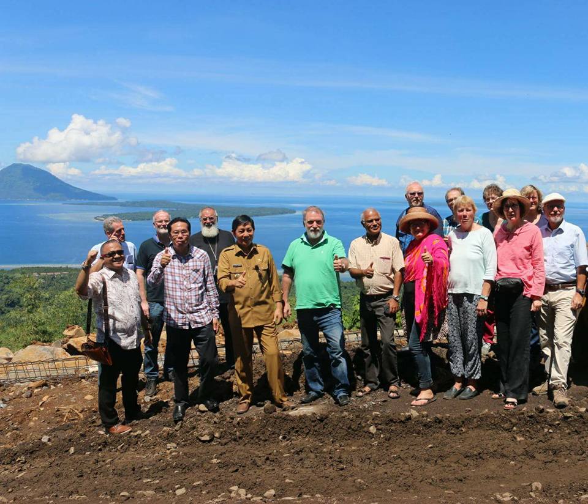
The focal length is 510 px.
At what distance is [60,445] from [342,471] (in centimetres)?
289

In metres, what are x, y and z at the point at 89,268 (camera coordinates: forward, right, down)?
(4.77, -1.91, 0.15)

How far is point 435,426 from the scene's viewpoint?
4992 mm

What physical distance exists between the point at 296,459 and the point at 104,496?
5.40ft

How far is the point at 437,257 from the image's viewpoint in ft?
16.8

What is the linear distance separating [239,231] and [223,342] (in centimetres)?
383

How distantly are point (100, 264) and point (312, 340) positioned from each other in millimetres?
2318

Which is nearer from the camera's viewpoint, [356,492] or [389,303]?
[356,492]

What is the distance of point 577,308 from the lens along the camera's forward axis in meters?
5.20

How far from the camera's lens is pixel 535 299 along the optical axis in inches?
201

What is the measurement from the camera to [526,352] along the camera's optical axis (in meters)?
5.20

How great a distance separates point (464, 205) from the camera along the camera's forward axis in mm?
5074

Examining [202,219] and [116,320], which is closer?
[116,320]

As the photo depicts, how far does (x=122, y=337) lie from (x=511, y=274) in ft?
12.8

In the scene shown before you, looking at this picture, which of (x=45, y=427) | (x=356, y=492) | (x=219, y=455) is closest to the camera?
(x=356, y=492)

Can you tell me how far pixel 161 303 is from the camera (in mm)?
5984

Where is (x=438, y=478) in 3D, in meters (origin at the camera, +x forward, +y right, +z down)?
(4.14, 1.17, 1.84)

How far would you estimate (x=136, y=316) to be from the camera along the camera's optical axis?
5148 millimetres

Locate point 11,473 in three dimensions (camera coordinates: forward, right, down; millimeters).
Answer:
(4824, -2665, 2092)

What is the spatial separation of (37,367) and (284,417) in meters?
4.31

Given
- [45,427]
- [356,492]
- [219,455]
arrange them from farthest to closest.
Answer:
[45,427] > [219,455] > [356,492]

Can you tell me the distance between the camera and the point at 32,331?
1393cm
